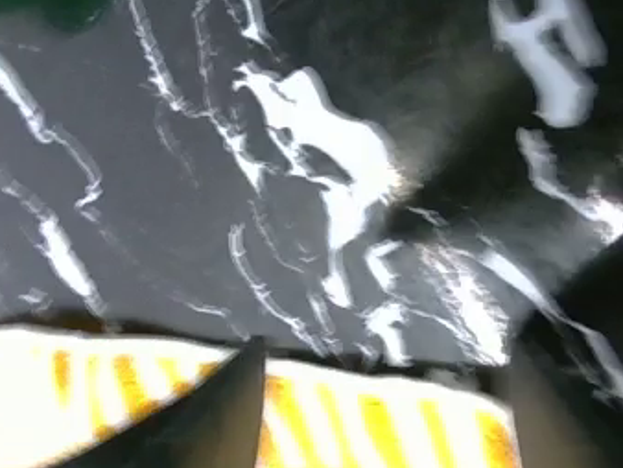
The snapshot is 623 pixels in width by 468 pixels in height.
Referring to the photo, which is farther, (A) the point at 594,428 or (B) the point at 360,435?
(B) the point at 360,435

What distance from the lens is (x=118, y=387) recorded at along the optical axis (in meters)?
0.256

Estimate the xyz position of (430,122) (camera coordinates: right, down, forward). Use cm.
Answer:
(2.2, -2.1, 13.3)

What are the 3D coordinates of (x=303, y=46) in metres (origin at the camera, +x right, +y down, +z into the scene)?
(-0.001, -0.036, 0.142)

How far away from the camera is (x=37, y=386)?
29.9 centimetres

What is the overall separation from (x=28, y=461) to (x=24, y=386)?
0.225 feet

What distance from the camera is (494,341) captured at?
14.9 cm

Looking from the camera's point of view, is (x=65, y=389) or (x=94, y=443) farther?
(x=65, y=389)

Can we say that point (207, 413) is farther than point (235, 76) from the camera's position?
No

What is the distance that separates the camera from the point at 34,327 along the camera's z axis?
0.925 feet

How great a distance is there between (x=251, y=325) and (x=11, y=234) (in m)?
0.103

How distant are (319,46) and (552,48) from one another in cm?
4.6

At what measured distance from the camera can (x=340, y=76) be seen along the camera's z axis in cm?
14.0

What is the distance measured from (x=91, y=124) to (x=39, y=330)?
0.113m

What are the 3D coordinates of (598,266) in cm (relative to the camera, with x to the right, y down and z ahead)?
(5.2, 0.6, 12.6)

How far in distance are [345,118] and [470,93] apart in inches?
1.13

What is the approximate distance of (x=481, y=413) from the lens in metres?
0.157

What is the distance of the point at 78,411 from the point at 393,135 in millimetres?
201

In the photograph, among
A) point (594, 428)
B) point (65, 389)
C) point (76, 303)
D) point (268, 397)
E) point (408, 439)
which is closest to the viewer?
point (594, 428)

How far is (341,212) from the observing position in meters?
0.158

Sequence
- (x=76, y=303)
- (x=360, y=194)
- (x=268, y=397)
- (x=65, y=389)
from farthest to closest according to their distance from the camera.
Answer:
(x=65, y=389), (x=76, y=303), (x=268, y=397), (x=360, y=194)

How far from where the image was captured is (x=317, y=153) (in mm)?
153

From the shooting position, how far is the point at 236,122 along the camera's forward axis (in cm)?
16.3
